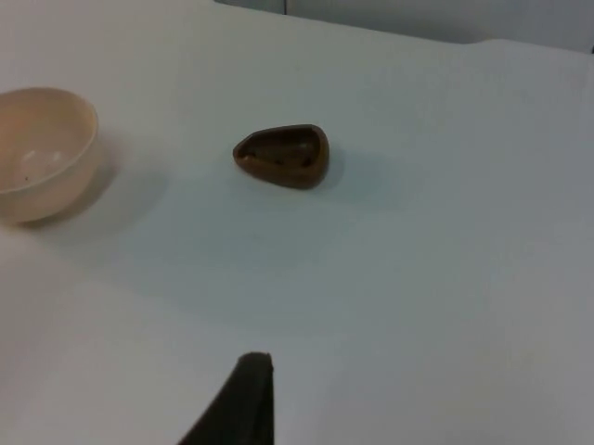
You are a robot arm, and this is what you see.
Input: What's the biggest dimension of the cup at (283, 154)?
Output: Based on the photo, the length of the cup at (283, 154) is estimated at 9.4cm.
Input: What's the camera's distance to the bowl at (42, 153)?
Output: The depth at the bowl at (42, 153) is 57.6cm.
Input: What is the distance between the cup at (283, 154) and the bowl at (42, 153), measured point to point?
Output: Measured point to point, the cup at (283, 154) and the bowl at (42, 153) are 24.4cm apart.
